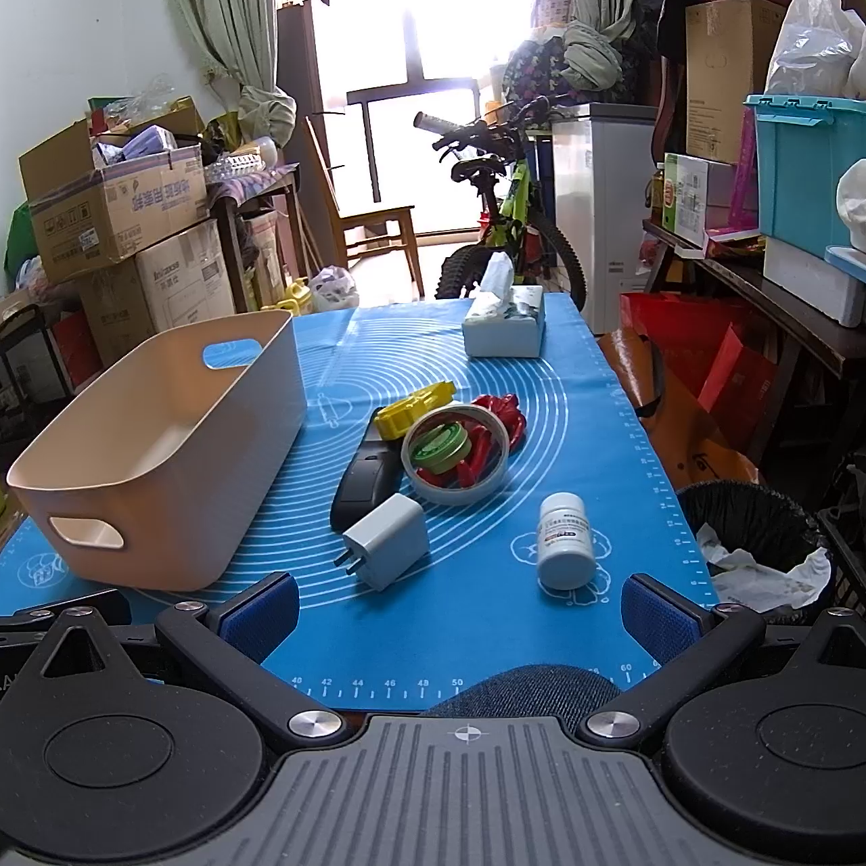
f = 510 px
<question>Pushing the white pill bottle at x=561, y=540 in a straight line until it touches the white charger at x=386, y=540: which way does the white pill bottle at x=561, y=540 travel in the camera's view, right or left?
[a] left
[b] right</question>
<answer>[a]</answer>
<question>To slide the white charger at x=386, y=540 toward the white pill bottle at x=561, y=540, which way should I push it, right or left, from the camera's view?
[a] left
[b] right</question>
<answer>[b]</answer>
